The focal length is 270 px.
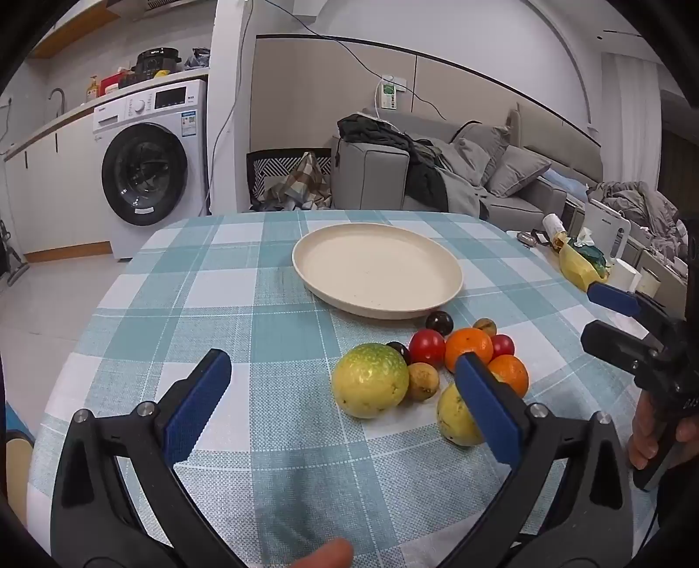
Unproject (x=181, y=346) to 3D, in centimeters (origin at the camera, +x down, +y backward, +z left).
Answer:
(6.3, -19.8, 14.0)

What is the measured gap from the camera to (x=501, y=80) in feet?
4.499

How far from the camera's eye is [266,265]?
1.053ft

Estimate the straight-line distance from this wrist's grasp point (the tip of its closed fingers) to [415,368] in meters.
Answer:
0.073

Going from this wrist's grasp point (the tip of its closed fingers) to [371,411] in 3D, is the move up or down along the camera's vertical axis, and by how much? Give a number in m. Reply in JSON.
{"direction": "down", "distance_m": 0.047}

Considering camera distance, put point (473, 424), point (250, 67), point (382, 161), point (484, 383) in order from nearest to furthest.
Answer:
point (484, 383)
point (473, 424)
point (382, 161)
point (250, 67)

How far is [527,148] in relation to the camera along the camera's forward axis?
1.563 metres

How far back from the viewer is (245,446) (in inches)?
5.34

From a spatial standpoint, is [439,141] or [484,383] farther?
[439,141]

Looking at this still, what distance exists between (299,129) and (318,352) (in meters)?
1.558

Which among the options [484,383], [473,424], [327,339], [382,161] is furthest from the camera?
[382,161]

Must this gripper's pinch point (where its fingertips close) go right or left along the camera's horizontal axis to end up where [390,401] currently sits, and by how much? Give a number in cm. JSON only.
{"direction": "right", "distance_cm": 2.9}

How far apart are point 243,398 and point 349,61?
1737 mm

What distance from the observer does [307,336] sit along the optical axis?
0.745 ft

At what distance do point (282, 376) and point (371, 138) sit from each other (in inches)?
40.30

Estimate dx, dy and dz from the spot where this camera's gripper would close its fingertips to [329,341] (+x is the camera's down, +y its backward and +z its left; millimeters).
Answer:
(23, -94, 11)

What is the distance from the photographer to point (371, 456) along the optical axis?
0.454ft

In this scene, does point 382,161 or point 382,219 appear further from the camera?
point 382,161

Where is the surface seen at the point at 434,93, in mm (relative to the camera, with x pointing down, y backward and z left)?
(-1195, -1409, -606)

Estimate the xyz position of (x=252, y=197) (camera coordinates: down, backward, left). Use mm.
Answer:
(-475, -1553, 557)

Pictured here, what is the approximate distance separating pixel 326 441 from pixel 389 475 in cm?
4.6

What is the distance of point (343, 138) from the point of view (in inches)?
44.11

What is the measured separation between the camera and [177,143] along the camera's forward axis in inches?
33.28

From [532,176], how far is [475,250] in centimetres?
130.1

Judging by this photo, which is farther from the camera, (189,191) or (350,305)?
(189,191)

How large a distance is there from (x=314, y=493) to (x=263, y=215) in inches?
17.25

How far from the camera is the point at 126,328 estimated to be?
0.657 ft
